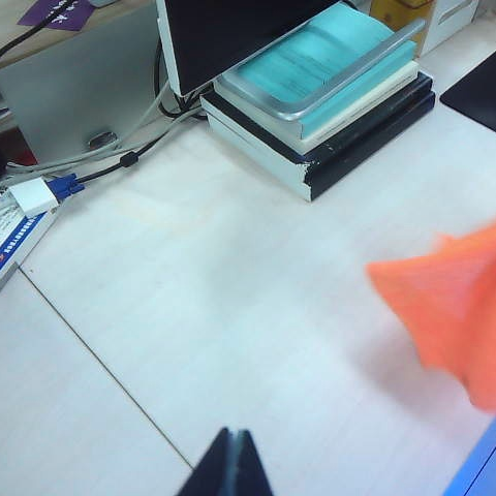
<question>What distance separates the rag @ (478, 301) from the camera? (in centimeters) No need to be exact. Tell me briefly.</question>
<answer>Roughly 38 cm from the viewpoint.</answer>
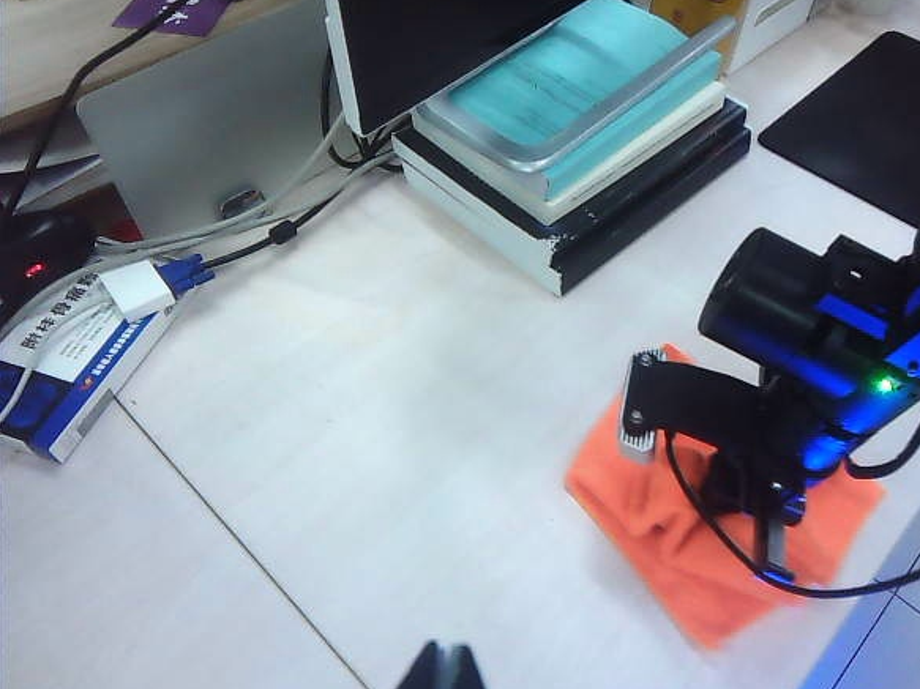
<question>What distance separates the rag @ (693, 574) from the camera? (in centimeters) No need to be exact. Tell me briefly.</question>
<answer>Roughly 48 cm from the viewpoint.</answer>
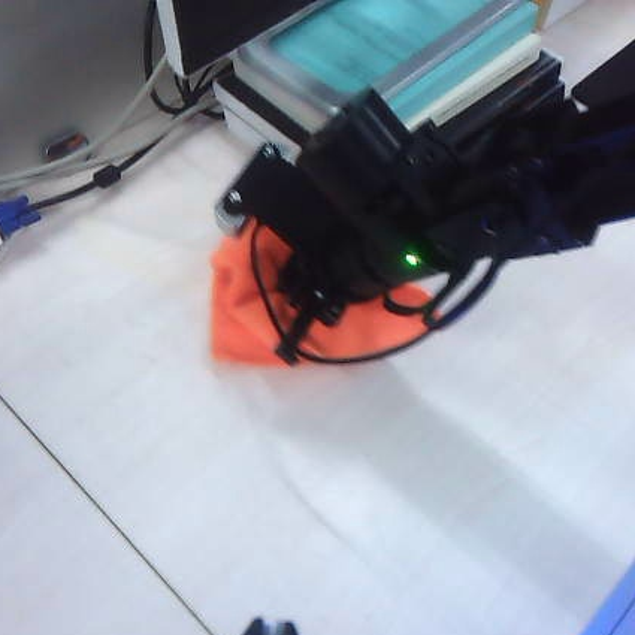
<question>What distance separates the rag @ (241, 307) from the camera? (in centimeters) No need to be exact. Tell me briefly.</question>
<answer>Roughly 50 cm from the viewpoint.</answer>
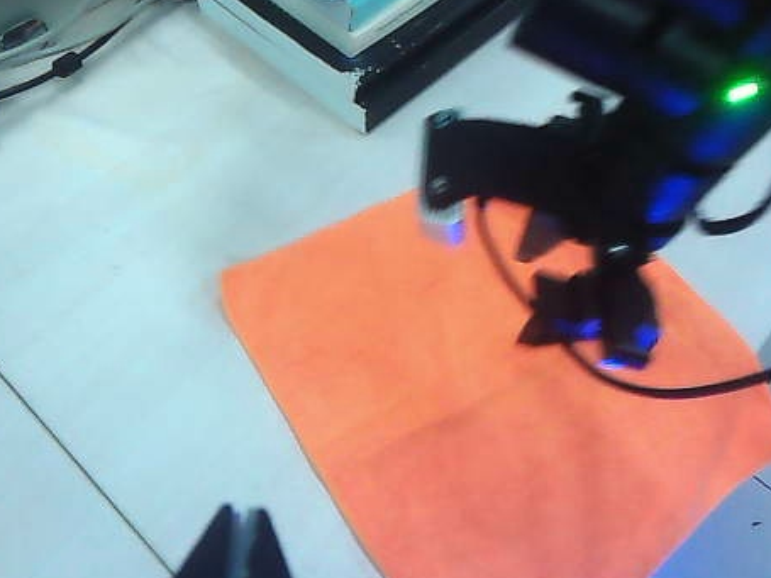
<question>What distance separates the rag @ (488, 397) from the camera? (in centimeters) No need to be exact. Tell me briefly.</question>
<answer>Roughly 50 cm from the viewpoint.</answer>
